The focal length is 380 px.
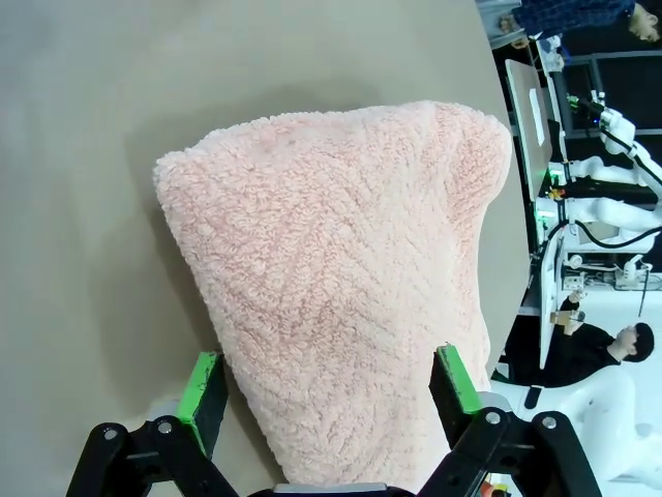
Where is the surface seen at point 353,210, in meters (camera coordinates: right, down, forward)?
(0.009, -0.016, 0.139)

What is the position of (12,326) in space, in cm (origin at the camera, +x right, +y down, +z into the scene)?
(-10.6, 2.4, 9.2)

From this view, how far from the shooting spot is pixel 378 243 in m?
0.15

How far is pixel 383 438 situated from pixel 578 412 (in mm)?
651

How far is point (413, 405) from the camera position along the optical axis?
161 mm

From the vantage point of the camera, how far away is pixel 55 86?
0.330 ft

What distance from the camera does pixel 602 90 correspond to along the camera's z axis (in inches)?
115.33

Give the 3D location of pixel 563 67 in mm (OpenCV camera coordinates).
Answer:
(2471, -1975, 3082)

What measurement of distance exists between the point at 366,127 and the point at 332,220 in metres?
0.04

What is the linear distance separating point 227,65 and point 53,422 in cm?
17.1

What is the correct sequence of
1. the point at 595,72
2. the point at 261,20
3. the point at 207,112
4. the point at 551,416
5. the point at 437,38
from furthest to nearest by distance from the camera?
the point at 595,72
the point at 437,38
the point at 261,20
the point at 207,112
the point at 551,416

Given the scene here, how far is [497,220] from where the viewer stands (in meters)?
0.51

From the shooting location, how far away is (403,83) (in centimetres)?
29.6

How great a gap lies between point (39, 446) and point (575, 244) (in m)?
3.01

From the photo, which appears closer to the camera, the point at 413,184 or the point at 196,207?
the point at 196,207

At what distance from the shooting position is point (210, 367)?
13.0cm

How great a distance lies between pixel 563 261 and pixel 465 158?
2534mm

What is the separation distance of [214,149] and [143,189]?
38 mm

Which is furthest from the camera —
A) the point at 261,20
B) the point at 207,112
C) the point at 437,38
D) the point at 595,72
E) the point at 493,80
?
the point at 595,72

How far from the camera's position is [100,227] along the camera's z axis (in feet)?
0.39

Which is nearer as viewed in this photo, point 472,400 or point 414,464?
point 472,400

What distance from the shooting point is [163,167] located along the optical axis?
11.1 cm

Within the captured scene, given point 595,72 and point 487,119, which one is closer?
point 487,119
